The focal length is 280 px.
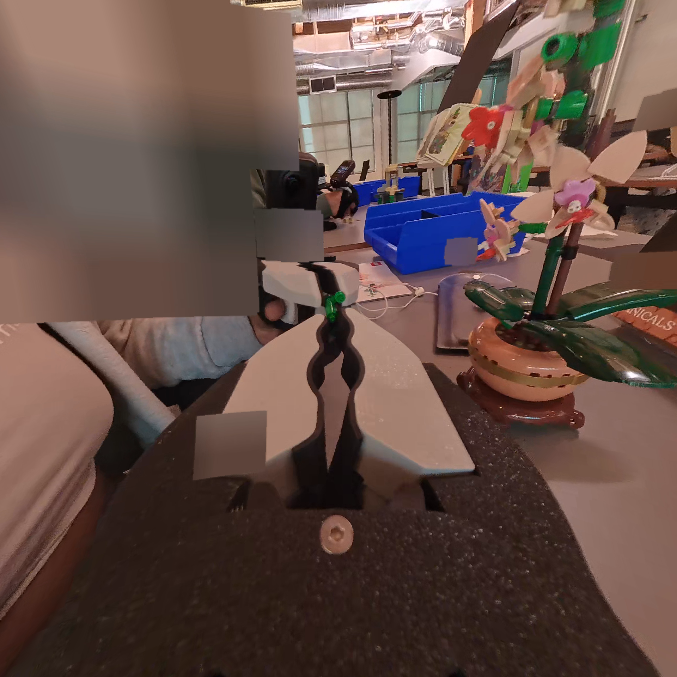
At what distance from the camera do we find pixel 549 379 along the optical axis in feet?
0.62

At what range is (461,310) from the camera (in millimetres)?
380

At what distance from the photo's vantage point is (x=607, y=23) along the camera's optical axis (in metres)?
0.08

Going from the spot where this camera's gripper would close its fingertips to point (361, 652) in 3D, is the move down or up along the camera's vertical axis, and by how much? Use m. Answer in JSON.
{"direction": "down", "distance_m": 0.053}

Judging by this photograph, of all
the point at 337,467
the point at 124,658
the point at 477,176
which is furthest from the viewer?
the point at 477,176

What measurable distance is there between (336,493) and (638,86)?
6411 mm

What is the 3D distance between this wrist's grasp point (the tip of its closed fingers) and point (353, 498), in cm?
13.2

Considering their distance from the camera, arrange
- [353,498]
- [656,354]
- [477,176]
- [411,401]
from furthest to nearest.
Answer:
[477,176] → [656,354] → [353,498] → [411,401]

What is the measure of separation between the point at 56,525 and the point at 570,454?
36.2 centimetres

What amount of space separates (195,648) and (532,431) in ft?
0.85

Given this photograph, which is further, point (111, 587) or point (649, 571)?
point (649, 571)

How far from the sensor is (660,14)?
3503mm

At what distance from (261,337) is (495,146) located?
0.22 metres

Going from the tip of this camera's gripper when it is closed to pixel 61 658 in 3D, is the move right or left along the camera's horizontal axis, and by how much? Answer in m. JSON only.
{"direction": "left", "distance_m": 0.037}

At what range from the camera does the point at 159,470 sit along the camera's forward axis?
6.3cm

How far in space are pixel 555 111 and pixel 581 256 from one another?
0.58 metres

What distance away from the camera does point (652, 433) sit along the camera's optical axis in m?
0.21

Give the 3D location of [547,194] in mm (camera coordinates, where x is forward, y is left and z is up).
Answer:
(145, -107, 74)

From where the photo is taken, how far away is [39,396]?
0.18m

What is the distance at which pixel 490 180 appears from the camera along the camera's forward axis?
946mm

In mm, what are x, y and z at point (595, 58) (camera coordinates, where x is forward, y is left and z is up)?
(84, -76, 83)

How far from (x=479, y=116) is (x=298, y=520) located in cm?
15.3

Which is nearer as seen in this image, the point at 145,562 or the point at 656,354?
the point at 145,562

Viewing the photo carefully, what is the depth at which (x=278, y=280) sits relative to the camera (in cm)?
16.6

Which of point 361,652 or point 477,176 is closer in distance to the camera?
point 361,652

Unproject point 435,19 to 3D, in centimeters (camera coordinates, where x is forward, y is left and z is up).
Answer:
(436.4, -149.3, 490.0)

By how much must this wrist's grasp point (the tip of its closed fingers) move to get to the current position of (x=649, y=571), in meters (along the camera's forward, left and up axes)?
(0.004, -0.163, -0.132)
